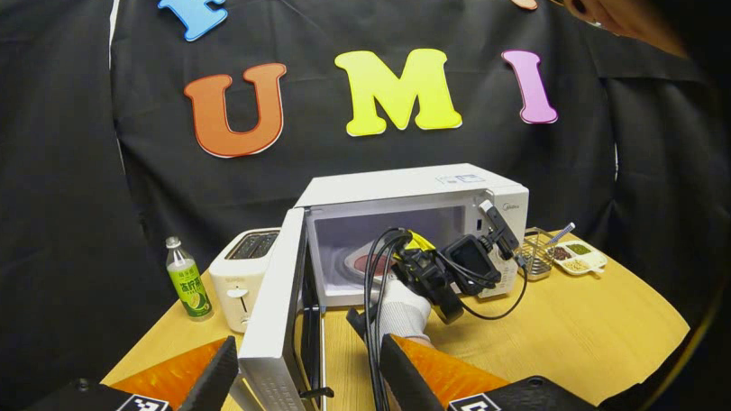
Of the two, pixel 264,182 and the white microwave at pixel 415,188, which one is farther back?

Pixel 264,182, I'd say.

How far away does pixel 406,145 sit from the point where this was shot? (in centimetres)

79.8 centimetres.

How far away from the viewer does the white toaster at pixel 242,274 sit? (in centimetres)

41.3 centimetres or so.

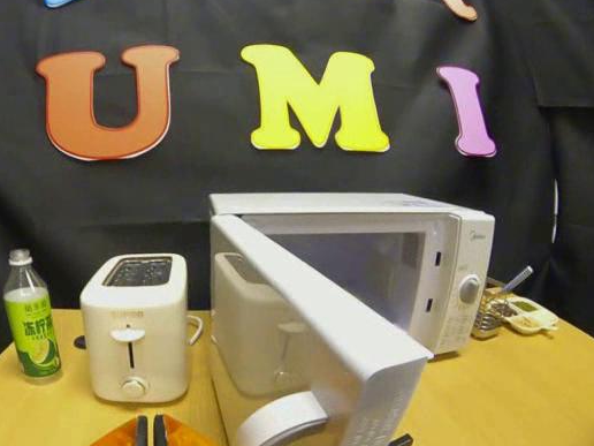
Of the two, the microwave door at pixel 336,356 and pixel 14,14, which one is farther back?

Pixel 14,14, I'd say.

How far away does the green-labelled bottle at pixel 30,318 sit from the point where this was shot? (in centimetres)

33.5 centimetres.

How far away from the viewer does the white toaster at pixel 134,326 sit? (in centimetres)

33.6 centimetres or so.

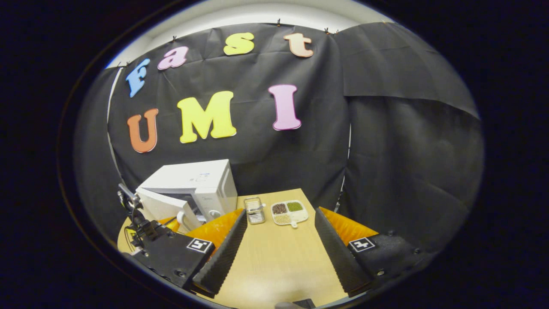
Of the two, pixel 349,150 and pixel 286,241, which one is farther back?

Pixel 349,150, I'd say.

How far away does pixel 306,212 sit from the point where this was shot? (in centimetres)

56.3 centimetres.

How far away from the viewer does pixel 294,214 sit? (in centimetres)

55.6 centimetres or so.

